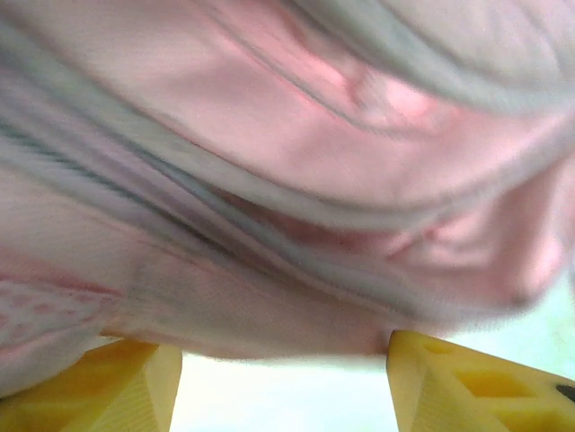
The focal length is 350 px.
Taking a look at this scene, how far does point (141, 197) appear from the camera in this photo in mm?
80

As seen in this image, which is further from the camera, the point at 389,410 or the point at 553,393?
the point at 389,410

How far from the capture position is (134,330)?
0.259ft

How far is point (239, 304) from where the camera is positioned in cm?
9.0

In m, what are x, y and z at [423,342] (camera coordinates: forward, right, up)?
(0.082, 0.033, -0.029)

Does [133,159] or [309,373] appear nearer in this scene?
[133,159]

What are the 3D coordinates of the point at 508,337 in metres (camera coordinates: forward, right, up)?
(0.155, 0.101, -0.052)

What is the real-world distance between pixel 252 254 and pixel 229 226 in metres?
0.010

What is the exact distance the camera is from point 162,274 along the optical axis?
0.081 m

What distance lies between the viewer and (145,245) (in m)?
0.080

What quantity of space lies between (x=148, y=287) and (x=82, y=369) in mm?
20

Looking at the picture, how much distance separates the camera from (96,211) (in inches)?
2.98

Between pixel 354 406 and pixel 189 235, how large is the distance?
0.309ft

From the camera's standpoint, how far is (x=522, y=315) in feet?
0.508

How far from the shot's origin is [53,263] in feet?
0.232

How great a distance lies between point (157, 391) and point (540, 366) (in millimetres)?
175

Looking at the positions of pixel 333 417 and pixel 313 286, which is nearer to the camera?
pixel 313 286
